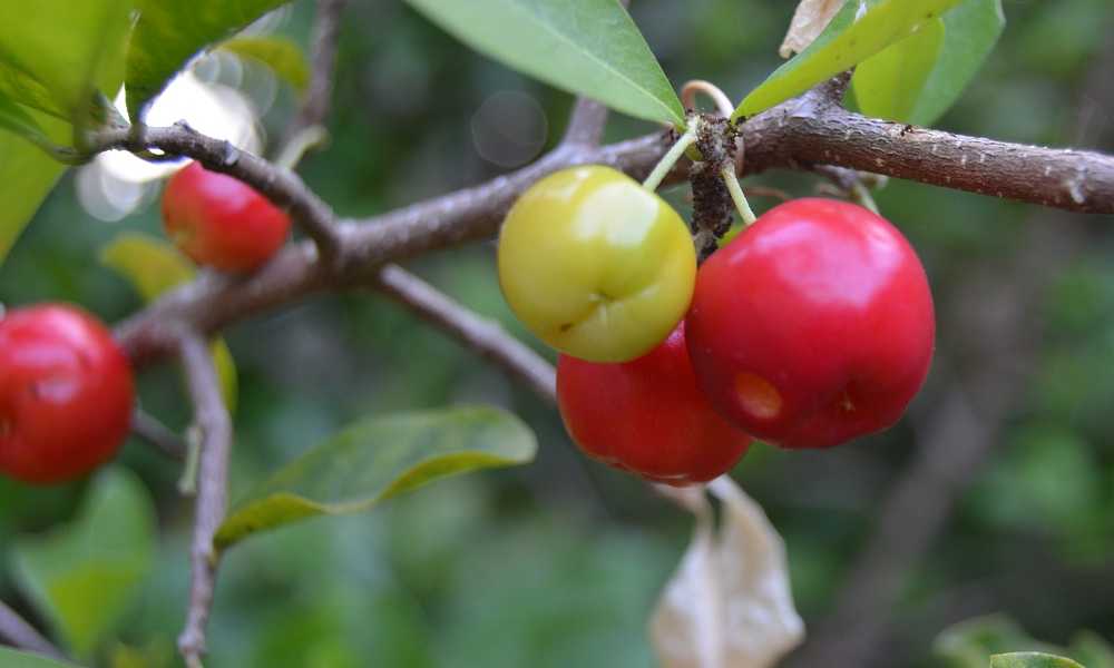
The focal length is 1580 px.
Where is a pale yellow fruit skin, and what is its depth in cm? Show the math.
Pixel: (597, 263)
Opposite edges: (519, 200), (673, 327)
Size in the image = √((673 - 519)² + (327 - 200)²) = 200 px
Real size ≈ 1.6 cm
Depth = focal length · real size / size in the image = 1580 · 1.6 / 200 = 12.6 cm
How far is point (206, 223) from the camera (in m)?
0.213
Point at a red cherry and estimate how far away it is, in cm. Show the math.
Pixel: (812, 325)
Opposite edges: (727, 416), (899, 232)
Size in the image = √((899 - 727)² + (416 - 232)²) = 252 px
Real size ≈ 2.1 cm
Depth = focal length · real size / size in the image = 1580 · 2.1 / 252 = 13.2 cm
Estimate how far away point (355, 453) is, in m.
0.186
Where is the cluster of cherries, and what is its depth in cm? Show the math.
Pixel: (713, 323)
Opposite edges: (502, 290), (930, 356)
Size in the image = √((930 - 502)² + (356 - 290)²) = 433 px
Real size ≈ 3.6 cm
Depth = focal length · real size / size in the image = 1580 · 3.6 / 433 = 13.1 cm
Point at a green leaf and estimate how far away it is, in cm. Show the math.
Pixel: (380, 465)
Opposite edges: (217, 532), (520, 421)
Size in the image = √((520 - 217)² + (532 - 421)²) = 323 px
Real size ≈ 3.7 cm
Depth = focal length · real size / size in the image = 1580 · 3.7 / 323 = 18.1 cm
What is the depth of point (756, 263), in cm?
13.1
